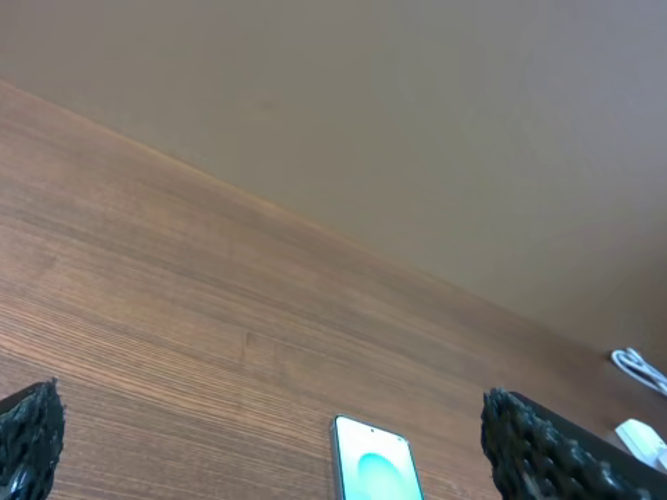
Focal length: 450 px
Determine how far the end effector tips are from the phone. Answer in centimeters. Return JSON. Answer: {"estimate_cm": 26.5}
